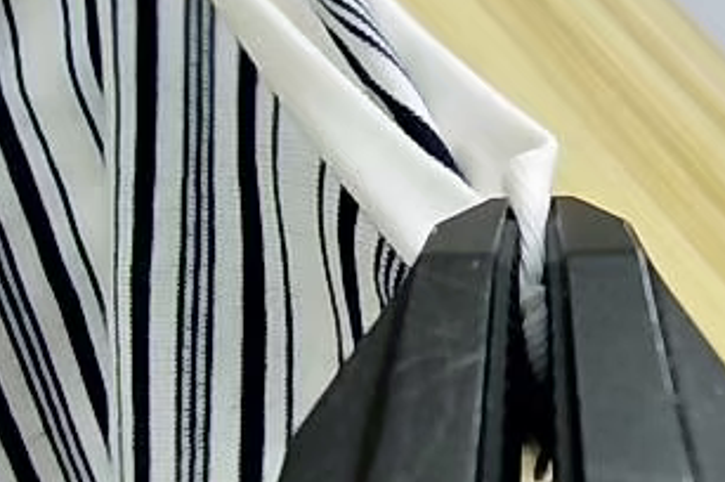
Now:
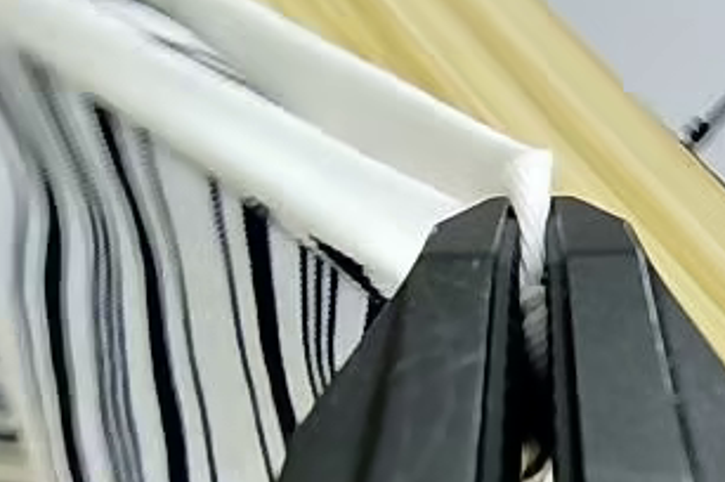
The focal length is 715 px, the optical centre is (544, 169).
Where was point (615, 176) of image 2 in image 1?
[710, 105]
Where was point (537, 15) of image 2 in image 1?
out of view
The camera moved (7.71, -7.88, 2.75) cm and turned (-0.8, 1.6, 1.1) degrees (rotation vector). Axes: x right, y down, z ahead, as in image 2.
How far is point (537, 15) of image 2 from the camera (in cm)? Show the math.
Same point in image 1: out of view, so can't triangulate
Estimated depth ≈ 82.8 cm
